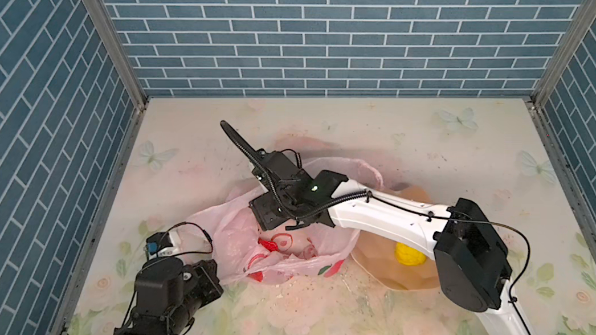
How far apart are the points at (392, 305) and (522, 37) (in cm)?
76.9
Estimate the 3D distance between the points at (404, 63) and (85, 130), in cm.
83.4
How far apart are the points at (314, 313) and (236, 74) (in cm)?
68.9
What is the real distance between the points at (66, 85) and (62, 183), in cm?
21.5
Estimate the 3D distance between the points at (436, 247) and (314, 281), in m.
0.44
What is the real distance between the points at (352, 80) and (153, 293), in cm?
81.1
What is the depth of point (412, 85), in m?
1.24
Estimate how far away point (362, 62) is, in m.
1.17
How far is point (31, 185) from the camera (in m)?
0.80
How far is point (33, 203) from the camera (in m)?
0.81
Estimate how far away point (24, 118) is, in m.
0.79
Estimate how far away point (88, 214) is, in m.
1.01
